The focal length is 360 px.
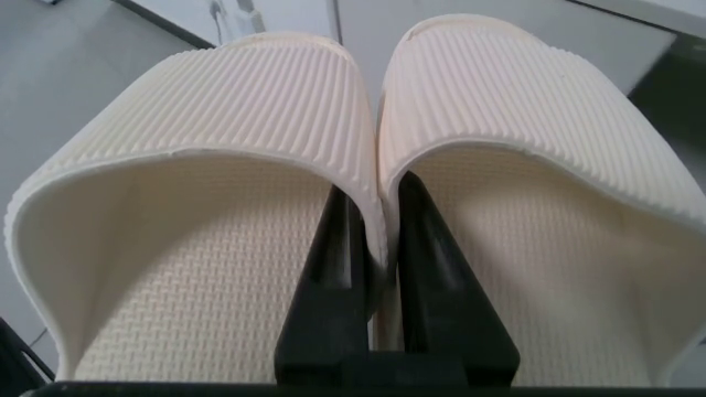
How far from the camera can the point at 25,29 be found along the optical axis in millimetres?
1730

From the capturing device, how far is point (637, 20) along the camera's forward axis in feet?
0.768

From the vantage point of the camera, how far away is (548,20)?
262mm

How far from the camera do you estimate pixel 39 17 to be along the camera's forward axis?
1.753 meters

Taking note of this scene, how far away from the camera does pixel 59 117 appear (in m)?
1.498

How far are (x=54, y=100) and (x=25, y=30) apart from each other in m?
0.511

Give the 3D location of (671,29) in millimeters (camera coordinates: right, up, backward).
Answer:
(206, 106, -230)

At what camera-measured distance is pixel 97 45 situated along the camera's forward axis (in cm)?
163.2

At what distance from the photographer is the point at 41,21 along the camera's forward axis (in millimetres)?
1740

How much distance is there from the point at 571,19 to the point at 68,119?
180.5 centimetres

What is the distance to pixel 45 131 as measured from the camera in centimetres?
147.9

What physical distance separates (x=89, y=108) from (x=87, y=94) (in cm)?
8.4

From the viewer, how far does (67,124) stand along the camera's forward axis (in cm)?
147.6

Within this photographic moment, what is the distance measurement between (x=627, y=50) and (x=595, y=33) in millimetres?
24

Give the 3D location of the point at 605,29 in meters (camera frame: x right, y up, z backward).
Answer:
(0.175, 0.113, -0.246)

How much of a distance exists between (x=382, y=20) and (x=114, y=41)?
176.3 centimetres

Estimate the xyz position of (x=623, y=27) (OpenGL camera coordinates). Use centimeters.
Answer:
(18.3, 11.2, -23.9)

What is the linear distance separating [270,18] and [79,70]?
1111 millimetres
